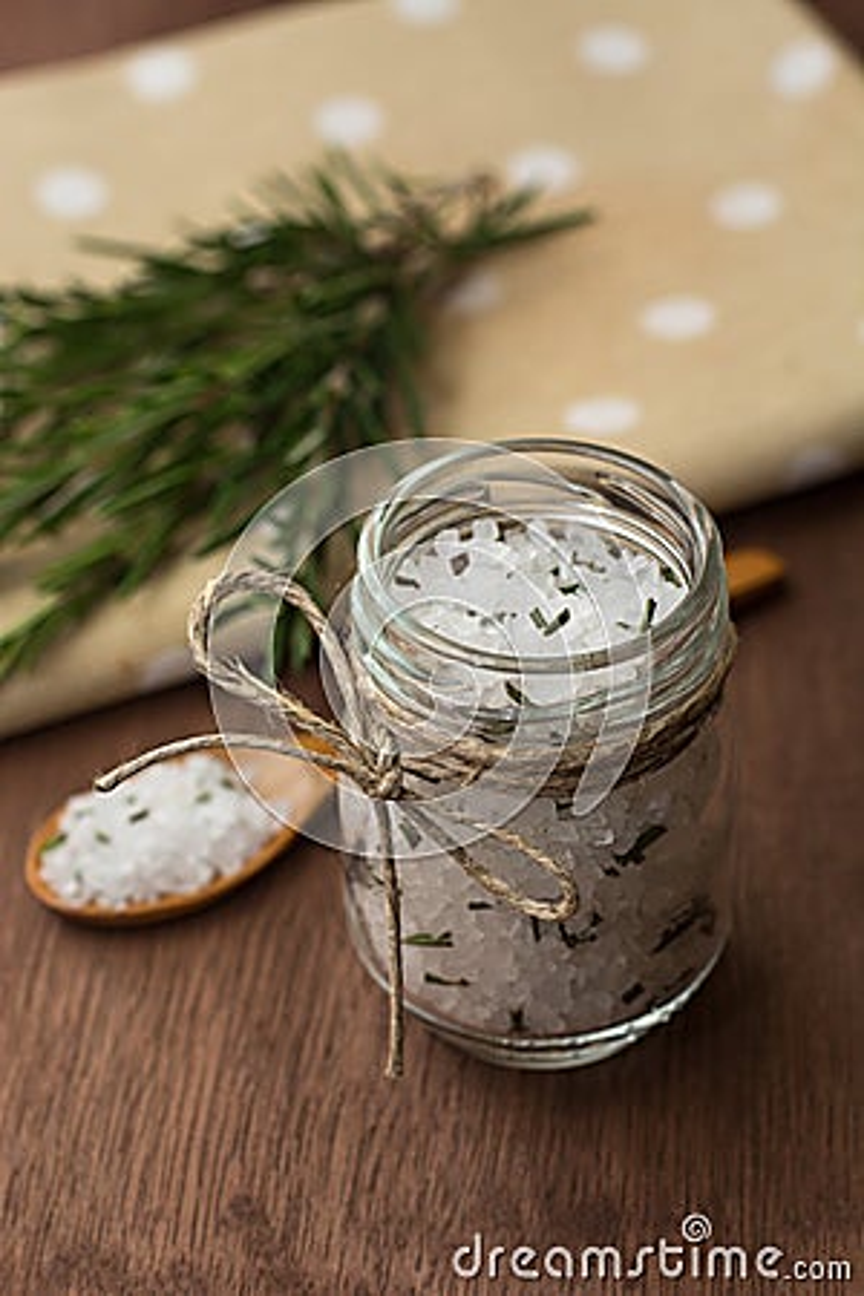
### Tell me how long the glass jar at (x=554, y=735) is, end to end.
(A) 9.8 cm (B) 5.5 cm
(A) 9.8 cm

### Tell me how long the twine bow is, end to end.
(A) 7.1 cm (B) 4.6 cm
(A) 7.1 cm

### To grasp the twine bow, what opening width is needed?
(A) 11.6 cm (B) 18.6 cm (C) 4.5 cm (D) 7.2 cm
(C) 4.5 cm

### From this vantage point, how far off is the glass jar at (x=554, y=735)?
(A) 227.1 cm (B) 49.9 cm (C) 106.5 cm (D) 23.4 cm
(B) 49.9 cm

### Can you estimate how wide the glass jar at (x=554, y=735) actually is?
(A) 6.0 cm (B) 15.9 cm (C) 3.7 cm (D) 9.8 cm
(A) 6.0 cm

